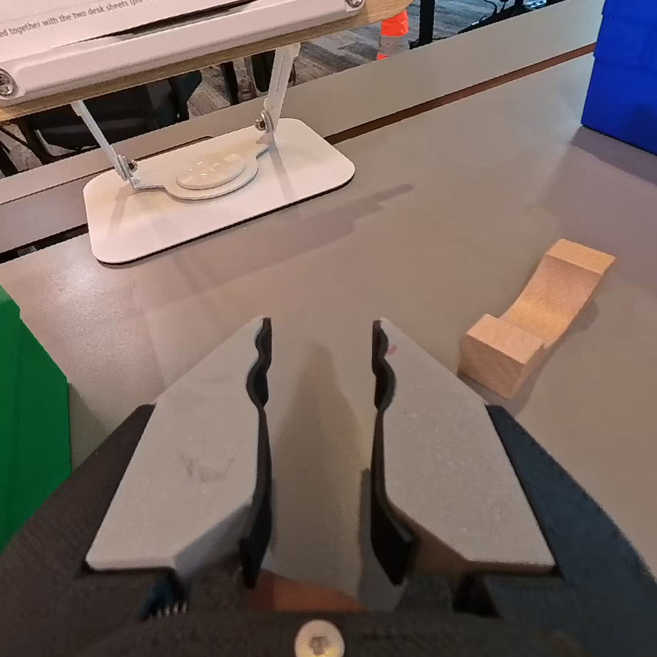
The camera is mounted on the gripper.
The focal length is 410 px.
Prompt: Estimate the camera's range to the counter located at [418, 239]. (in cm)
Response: Approximately 29.5 cm

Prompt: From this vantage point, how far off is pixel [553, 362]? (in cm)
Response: Approximately 21.2 cm

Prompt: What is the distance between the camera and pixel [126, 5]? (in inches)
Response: Approximately 8.8 in

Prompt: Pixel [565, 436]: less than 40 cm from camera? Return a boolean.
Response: True

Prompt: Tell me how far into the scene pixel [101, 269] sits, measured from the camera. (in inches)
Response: Approximately 12.4 in

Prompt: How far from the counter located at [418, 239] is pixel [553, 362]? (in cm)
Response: Approximately 12.6 cm

